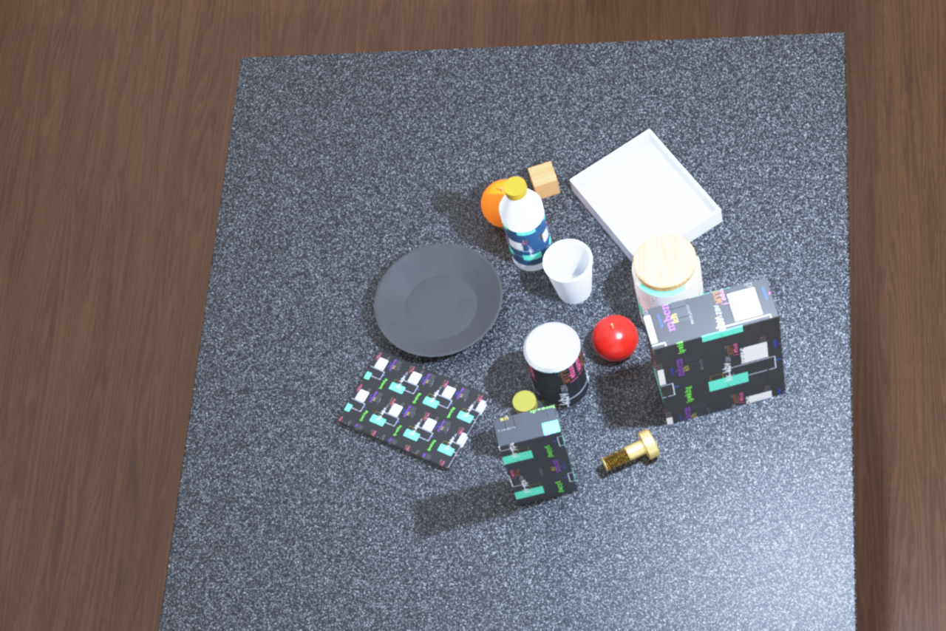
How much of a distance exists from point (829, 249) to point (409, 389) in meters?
0.60

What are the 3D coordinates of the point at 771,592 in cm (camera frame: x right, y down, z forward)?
(37.1, 34.5, 271.9)

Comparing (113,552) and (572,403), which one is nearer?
(572,403)

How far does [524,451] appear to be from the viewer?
2706 mm

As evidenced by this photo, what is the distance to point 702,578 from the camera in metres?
2.74

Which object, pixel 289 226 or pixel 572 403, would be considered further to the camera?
pixel 289 226

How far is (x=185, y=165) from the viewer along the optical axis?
12.903 feet

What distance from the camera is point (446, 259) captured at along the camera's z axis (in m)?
3.02

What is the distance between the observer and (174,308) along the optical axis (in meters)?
3.79

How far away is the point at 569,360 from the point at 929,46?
1.31 meters

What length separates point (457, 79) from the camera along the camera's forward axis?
3183 millimetres

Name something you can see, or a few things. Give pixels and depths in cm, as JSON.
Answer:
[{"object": "cup", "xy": [570, 270], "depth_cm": 297.6}, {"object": "box", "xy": [535, 454], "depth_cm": 272.0}]

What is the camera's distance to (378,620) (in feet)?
9.14

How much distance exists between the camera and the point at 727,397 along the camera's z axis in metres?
2.82

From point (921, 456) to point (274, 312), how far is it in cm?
107.7

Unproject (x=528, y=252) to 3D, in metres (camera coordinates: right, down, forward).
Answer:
(0.074, -0.085, 2.959)

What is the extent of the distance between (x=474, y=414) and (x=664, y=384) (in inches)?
11.05

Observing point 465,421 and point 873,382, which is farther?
point 873,382
